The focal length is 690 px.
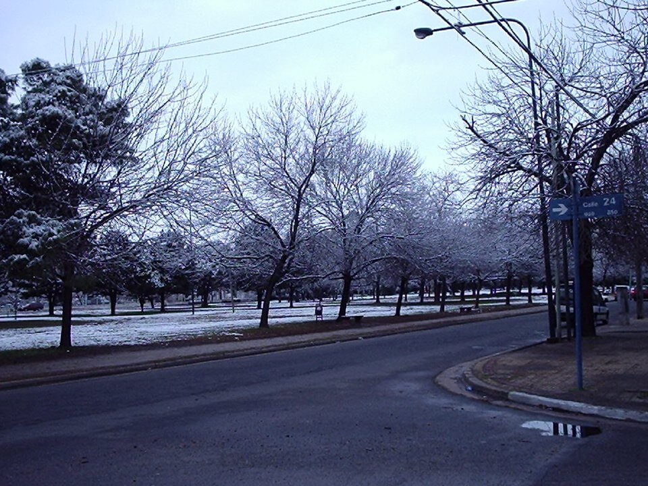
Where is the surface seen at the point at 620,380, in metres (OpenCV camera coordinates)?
(5.28, 2.45, 12.22)

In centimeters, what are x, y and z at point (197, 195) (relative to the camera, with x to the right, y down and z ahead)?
(-372, -140, 2016)

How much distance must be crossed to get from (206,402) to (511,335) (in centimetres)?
1655

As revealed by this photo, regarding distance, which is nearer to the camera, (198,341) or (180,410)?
(180,410)

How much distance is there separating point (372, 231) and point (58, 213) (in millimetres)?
16925

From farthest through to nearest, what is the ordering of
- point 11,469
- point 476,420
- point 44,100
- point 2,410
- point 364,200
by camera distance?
point 364,200, point 44,100, point 2,410, point 476,420, point 11,469

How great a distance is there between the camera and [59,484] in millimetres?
6668

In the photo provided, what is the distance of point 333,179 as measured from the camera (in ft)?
104

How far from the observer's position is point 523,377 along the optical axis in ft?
42.9

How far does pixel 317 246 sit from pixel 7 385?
711 inches

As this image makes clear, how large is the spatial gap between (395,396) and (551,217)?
405 cm

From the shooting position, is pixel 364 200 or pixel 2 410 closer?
pixel 2 410

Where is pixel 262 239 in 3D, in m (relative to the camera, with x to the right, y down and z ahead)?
(-2.63, -0.13, 29.56)

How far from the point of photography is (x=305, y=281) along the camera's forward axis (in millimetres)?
34875

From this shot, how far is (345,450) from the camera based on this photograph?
7914 millimetres

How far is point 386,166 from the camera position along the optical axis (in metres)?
32.9

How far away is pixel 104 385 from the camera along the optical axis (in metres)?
14.2

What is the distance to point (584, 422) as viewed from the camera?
9.43 meters

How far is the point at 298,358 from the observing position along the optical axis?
61.8 ft

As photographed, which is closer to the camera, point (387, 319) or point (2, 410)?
point (2, 410)

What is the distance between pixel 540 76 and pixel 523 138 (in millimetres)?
2381

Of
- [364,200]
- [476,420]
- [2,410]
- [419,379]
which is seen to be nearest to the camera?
[476,420]

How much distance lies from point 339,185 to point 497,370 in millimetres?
18776
